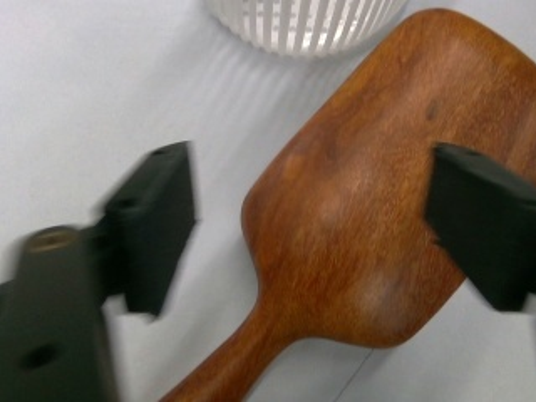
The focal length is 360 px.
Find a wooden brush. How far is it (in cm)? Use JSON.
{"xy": [402, 193], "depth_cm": 12.6}
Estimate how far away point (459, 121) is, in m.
0.128
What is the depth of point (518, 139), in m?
0.129
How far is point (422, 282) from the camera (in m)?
0.126
